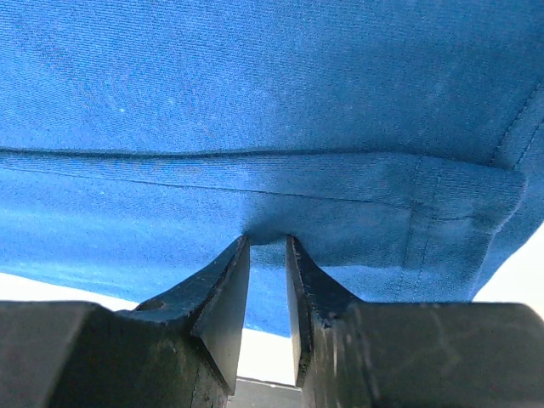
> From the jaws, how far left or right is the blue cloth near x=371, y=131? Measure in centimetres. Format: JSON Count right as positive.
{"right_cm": 3.4}
